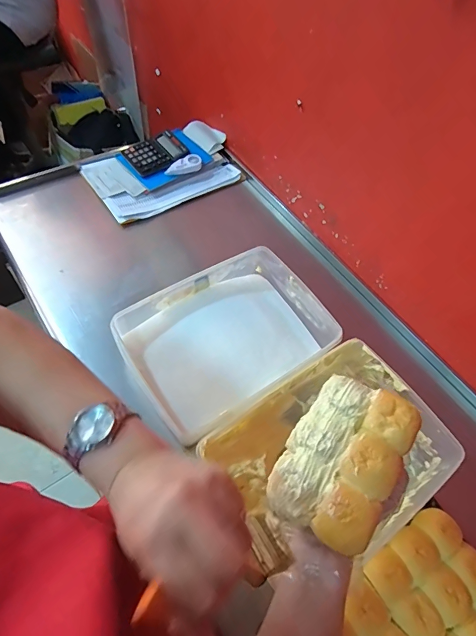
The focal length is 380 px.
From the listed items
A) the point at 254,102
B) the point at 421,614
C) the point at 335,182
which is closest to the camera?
the point at 421,614

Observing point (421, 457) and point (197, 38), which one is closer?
point (421, 457)

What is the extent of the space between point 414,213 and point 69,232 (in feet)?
2.295

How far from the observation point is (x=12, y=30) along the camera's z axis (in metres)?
1.090

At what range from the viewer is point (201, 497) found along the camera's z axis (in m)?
0.225

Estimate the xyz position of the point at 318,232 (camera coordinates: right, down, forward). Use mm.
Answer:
(184, -195, 858)

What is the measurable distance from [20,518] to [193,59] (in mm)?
1033

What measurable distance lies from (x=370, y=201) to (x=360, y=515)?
57.4cm

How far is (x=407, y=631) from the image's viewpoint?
0.482 meters

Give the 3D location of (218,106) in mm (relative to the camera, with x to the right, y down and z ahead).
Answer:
(-50, -542, 970)

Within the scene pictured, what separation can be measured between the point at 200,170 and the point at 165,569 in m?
0.888

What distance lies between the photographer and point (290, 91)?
736 mm

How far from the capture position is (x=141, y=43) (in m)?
1.091

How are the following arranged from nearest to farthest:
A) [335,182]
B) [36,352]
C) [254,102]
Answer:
[36,352]
[335,182]
[254,102]

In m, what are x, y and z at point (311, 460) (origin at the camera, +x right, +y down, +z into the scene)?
(0.072, 0.140, 0.372)

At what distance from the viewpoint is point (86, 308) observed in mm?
741

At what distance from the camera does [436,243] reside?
659 millimetres

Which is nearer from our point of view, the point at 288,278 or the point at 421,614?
the point at 421,614

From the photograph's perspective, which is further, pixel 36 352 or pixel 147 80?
pixel 147 80

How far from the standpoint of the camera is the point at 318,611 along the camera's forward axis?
0.349 meters

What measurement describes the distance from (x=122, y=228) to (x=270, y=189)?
37.4cm

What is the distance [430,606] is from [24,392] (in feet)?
1.834

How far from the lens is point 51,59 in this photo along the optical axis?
1.555 metres
